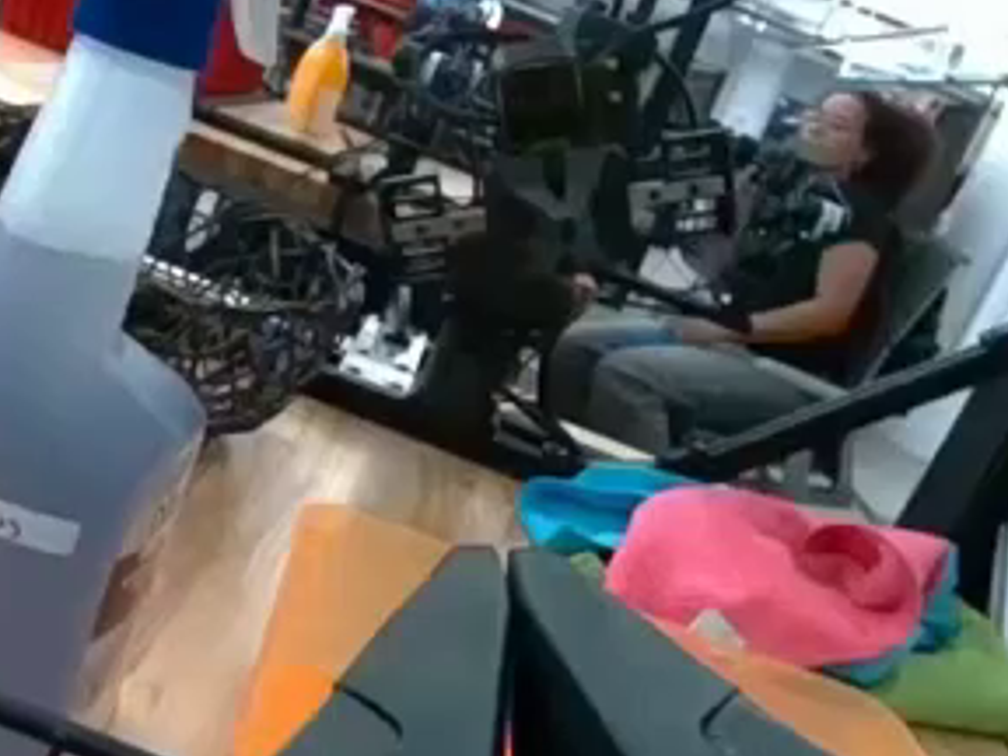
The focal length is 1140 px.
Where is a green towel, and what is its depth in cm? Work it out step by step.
Position in the image: (957, 691)
Endpoints: (925, 652), (1002, 733)
Span in the image = √((1002 − 925)² + (733 − 652)²) = 112 px
Actual span ≈ 6.3 cm
Distance = focal length × actual span / span in the image = 1140 × 6.3 / 112 = 64.1 cm
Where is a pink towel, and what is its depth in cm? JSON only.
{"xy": [810, 586], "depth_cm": 65.4}
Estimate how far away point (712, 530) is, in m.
0.65
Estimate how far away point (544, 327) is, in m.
0.75
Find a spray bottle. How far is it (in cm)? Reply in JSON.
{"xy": [8, 439], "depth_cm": 27.3}
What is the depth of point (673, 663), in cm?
7.9
